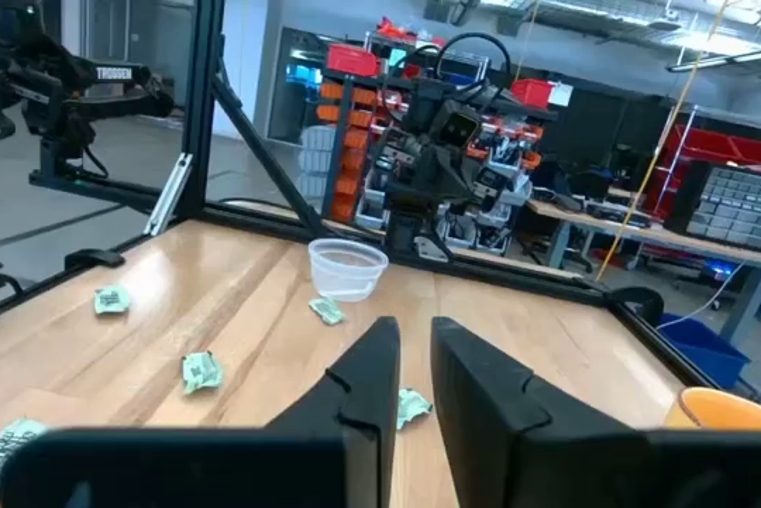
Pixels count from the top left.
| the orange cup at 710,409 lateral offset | 8.7 in right |
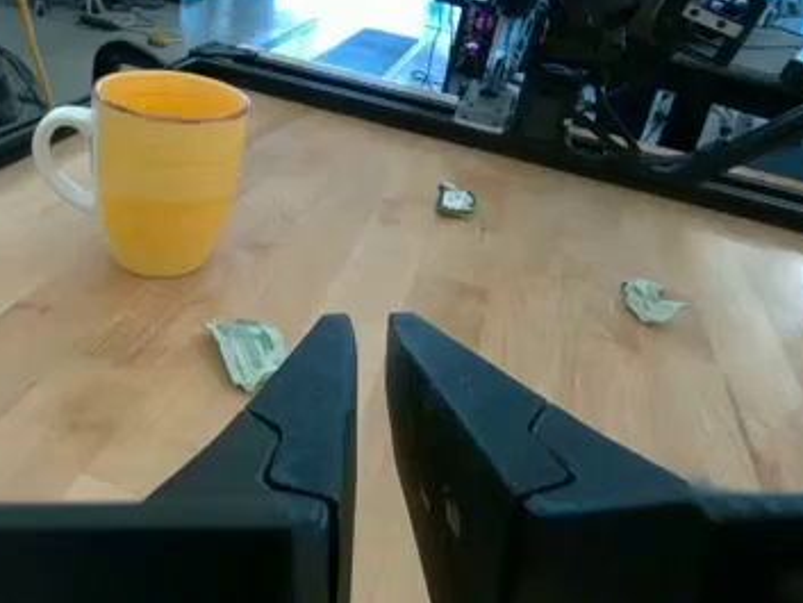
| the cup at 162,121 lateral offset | 3.1 in left |
